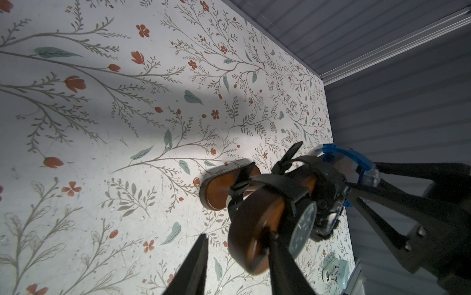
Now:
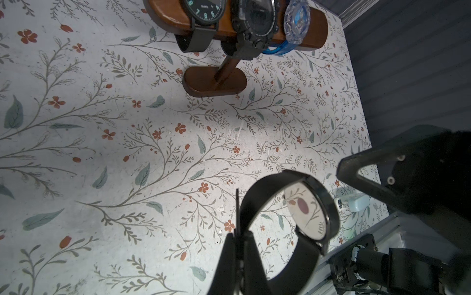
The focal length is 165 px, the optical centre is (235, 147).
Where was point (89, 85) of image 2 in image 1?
[86, 244]
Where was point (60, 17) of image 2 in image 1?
[44, 146]
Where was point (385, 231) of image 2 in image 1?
[353, 282]
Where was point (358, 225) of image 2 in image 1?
[337, 288]
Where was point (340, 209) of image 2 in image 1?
[327, 281]
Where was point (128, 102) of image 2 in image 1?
[138, 249]
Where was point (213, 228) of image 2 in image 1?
out of view
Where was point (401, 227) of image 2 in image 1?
[362, 272]
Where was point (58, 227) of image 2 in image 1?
out of view
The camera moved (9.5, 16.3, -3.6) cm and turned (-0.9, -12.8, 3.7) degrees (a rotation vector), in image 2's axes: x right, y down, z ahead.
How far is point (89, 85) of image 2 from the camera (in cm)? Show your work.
In image 1: (86, 244)
Lens distortion: small, but non-square pixels can throw off triangulation
Depth by eye ≈ 21.4 cm
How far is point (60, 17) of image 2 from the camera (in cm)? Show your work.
In image 1: (44, 146)
Lens distortion: small, but non-square pixels can throw off triangulation
Depth by eye ≈ 21.2 cm
